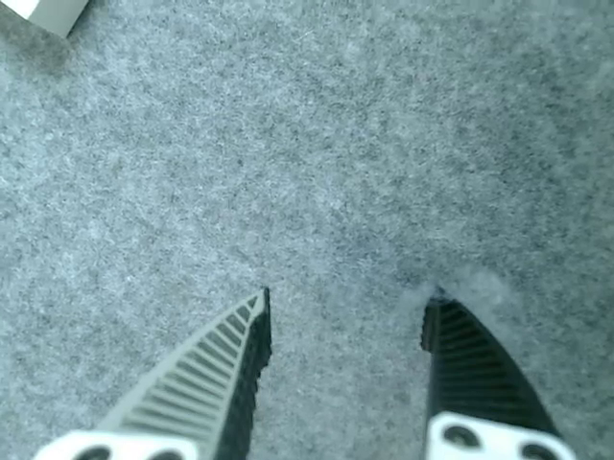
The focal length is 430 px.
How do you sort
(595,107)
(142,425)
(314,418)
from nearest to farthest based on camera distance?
(142,425)
(595,107)
(314,418)

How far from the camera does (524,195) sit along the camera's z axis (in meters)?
0.163

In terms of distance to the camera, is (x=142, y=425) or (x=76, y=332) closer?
(x=142, y=425)

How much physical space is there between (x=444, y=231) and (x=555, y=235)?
41 millimetres

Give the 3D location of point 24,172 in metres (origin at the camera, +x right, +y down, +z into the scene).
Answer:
(-0.113, -0.024, 0.175)

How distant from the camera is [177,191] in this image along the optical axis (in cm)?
17.1

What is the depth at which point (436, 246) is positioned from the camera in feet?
0.548

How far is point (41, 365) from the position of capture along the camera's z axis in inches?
7.27

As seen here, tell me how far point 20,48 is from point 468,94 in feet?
0.569

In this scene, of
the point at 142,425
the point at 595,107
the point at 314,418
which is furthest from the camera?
the point at 314,418

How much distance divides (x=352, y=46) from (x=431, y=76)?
0.102ft

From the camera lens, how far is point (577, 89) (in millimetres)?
156

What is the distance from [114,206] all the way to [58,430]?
0.102 metres

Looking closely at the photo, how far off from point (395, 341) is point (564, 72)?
0.385 feet

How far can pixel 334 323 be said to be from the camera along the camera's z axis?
0.569 ft

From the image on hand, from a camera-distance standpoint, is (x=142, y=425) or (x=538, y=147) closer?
(x=142, y=425)

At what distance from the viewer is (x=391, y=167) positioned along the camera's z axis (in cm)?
16.5

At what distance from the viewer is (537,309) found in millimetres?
167

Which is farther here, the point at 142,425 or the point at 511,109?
the point at 511,109

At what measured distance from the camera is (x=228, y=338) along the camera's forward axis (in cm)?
10.4

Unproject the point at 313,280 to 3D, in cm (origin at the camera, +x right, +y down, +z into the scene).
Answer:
(0.3, 2.0, 17.2)

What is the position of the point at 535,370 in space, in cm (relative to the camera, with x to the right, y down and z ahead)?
(9.0, 5.5, 17.0)

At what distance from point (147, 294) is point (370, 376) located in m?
0.097
